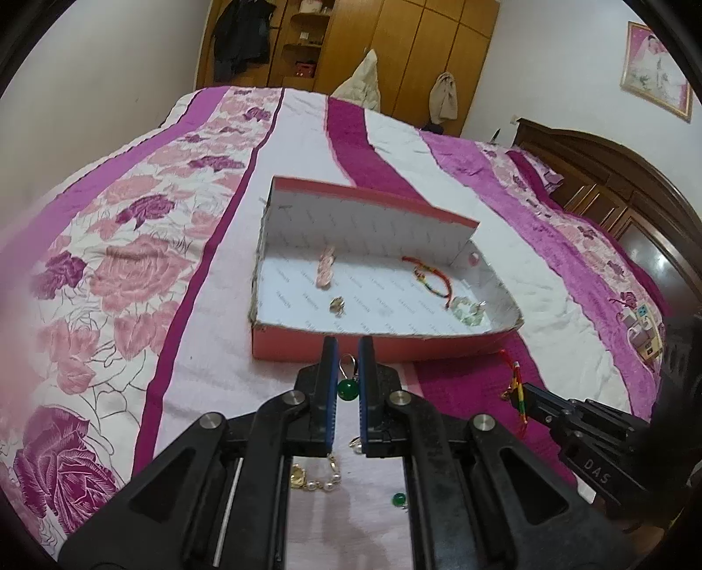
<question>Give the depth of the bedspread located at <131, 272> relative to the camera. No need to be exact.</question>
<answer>221 millimetres</answer>
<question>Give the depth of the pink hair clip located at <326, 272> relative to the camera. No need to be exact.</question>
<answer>283 millimetres</answer>
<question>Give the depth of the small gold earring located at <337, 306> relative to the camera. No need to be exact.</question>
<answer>254 millimetres</answer>
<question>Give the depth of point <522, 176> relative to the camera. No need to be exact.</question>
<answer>1225 millimetres</answer>
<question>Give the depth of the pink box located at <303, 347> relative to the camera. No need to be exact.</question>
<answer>188 millimetres</answer>
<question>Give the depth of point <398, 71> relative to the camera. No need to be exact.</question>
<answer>1937 millimetres</answer>
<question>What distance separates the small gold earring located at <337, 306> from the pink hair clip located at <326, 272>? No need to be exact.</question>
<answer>45 millimetres</answer>
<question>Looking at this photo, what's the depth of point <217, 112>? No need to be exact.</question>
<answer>799 millimetres</answer>
